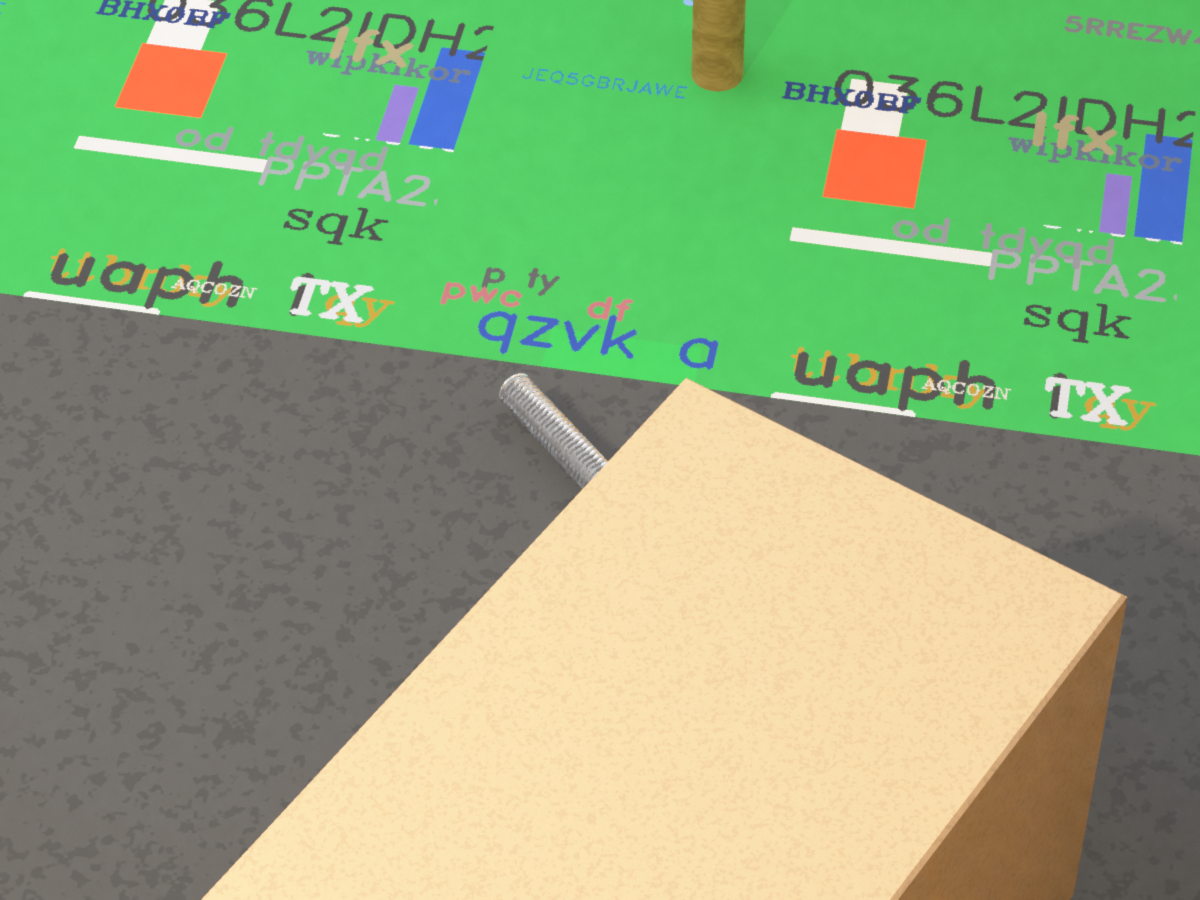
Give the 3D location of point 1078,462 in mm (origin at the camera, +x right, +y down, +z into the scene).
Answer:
(100, 3, 678)

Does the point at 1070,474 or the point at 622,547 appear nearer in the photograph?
the point at 622,547

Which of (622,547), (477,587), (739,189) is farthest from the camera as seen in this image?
(739,189)

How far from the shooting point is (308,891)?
50.0 centimetres

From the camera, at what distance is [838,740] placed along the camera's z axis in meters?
0.52

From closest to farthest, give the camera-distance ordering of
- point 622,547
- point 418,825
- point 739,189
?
point 418,825, point 622,547, point 739,189

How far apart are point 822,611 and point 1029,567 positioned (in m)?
0.04

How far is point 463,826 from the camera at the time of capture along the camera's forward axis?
0.51 meters

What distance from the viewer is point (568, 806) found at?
0.51m

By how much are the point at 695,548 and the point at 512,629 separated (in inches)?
1.39

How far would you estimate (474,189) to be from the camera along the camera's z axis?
1682 millimetres

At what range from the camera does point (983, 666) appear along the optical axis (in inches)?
20.82

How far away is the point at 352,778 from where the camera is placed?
0.51 m

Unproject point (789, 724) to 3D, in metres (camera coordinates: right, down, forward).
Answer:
(0.031, 0.044, 0.521)

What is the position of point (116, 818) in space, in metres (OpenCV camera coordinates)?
(-0.092, 0.070, 0.618)

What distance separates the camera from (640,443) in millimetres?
562

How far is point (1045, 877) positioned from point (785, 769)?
0.278 feet

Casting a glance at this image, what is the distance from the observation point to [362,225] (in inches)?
65.52

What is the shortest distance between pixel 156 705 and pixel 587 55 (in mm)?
1149

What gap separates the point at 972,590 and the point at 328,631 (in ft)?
0.53

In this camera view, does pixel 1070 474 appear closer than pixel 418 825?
No

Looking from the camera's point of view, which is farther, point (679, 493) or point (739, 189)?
point (739, 189)

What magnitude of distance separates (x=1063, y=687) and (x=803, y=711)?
0.04 m
